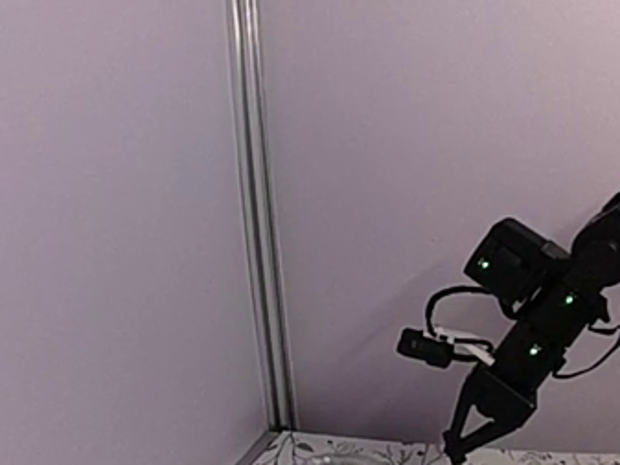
Query: Work out how far the point at (552, 447) is from the camera's viewpoint. Measure in inches. Digits only.
Result: 28.7
Query: How far does the point at (431, 48) sit from the point at (488, 151)? Measure in inches. Digits only.
Result: 5.4
Query: For this image, is the point at (477, 348) less than 30 inches away from the camera? Return a boolean.
Result: true
Query: Next, the distance between the point at (269, 50) and the point at (131, 256). Measure in inches. Digits only.
Result: 13.4
Query: Please tell me the depth of the point at (488, 151) as seen from the camera. Measure in inches. Digits only.
Result: 27.7
Query: Measure how far the point at (477, 348) and the point at (552, 447) are from each other. Measure in inches. Digits only.
Result: 10.7
Query: What's the camera's distance to the point at (269, 50)? Measure in inches. Digits only.
Result: 30.6
